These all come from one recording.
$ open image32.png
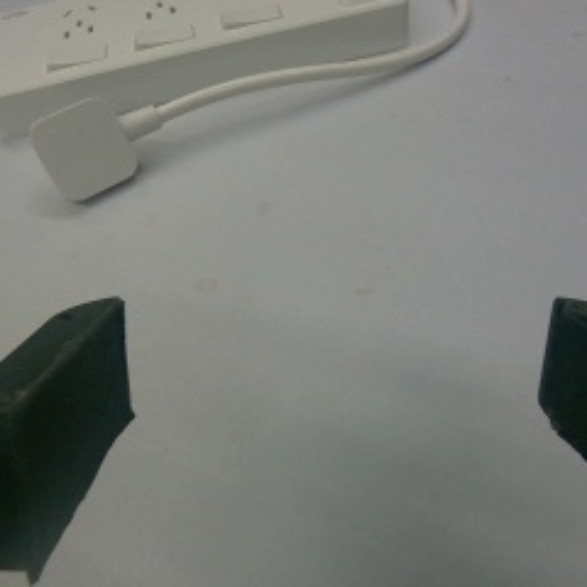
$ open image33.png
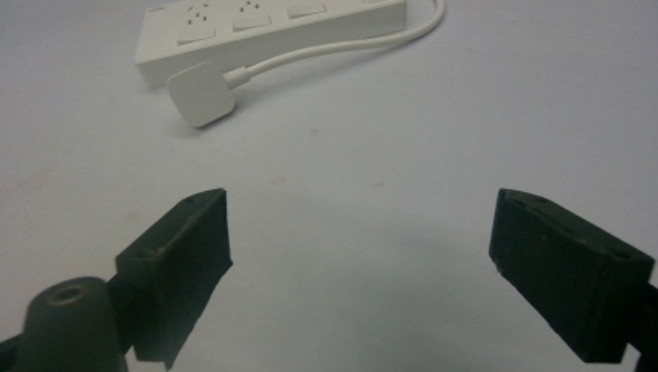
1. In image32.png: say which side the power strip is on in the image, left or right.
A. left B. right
A. left
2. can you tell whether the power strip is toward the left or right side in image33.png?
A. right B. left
B. left
